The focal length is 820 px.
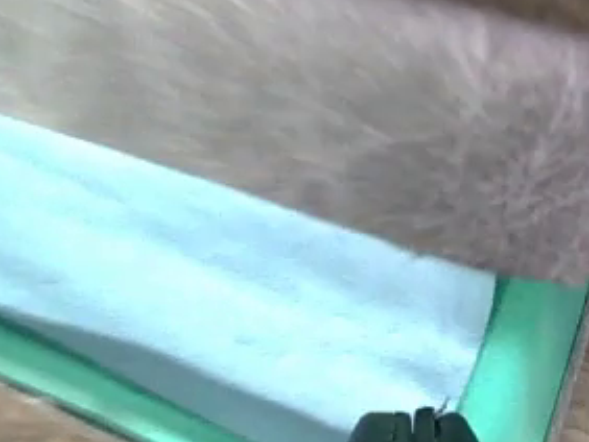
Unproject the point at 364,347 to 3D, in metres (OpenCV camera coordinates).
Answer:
(0.012, 0.022, 0.142)

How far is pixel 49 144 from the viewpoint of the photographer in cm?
16.5

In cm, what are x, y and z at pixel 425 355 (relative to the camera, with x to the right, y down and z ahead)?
(2.2, 2.3, 13.7)

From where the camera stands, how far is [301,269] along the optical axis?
5.75 inches

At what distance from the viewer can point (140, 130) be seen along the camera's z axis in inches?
5.30

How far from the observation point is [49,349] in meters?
0.168

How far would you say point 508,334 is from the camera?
0.408 feet

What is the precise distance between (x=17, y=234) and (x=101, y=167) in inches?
0.95

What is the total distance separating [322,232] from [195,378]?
0.124 feet

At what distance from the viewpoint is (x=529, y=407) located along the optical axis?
0.123m

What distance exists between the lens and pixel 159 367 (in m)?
0.160

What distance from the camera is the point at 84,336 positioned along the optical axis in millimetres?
166

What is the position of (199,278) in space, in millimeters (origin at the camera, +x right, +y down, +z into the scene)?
(-17, 10, 155)

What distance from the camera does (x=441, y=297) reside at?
135 millimetres
